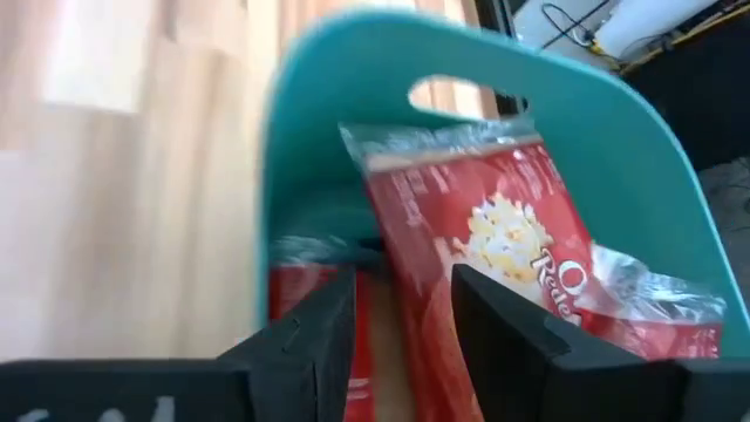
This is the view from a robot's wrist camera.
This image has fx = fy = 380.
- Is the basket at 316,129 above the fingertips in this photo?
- Yes.
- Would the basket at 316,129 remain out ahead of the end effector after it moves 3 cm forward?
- yes
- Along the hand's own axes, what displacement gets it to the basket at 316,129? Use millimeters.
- The gripper should go 32 mm left, 34 mm up and 57 mm forward.
